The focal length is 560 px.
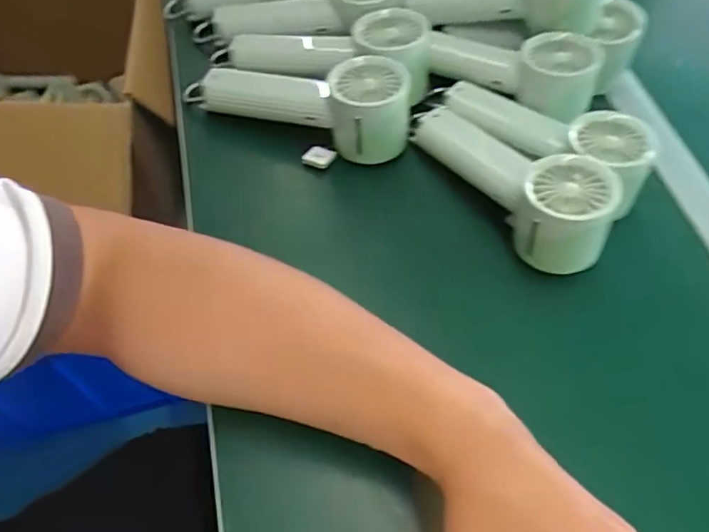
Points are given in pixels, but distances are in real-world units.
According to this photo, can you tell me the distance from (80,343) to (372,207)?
26.2 cm

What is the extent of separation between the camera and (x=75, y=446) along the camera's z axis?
490 millimetres

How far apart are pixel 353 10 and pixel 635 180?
10.50 inches

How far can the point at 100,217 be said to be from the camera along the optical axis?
338mm

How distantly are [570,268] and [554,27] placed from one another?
0.209 meters

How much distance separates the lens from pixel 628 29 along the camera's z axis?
18.71 inches

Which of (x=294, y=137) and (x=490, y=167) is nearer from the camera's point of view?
(x=490, y=167)

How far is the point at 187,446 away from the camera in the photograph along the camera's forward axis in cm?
50.4

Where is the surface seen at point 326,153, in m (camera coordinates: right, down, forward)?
(-0.023, -0.093, 0.462)

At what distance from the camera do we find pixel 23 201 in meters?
0.301

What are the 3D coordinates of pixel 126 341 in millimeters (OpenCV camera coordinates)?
(-128, 43, 314)

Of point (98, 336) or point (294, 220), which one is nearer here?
point (98, 336)

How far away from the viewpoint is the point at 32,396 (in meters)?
0.479

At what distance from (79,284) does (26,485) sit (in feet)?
0.888

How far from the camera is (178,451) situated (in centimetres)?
50.3

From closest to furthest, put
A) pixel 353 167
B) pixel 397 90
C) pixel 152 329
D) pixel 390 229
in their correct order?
pixel 152 329 → pixel 397 90 → pixel 353 167 → pixel 390 229

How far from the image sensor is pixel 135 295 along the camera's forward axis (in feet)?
1.013

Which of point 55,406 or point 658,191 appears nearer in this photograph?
point 658,191

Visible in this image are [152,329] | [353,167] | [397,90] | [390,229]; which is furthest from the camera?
[390,229]

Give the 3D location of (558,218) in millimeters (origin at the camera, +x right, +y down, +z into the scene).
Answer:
(136, -32, 370)

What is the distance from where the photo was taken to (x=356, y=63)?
0.444 meters

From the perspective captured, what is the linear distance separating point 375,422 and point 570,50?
341 millimetres

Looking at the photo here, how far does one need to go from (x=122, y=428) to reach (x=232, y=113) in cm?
29.5
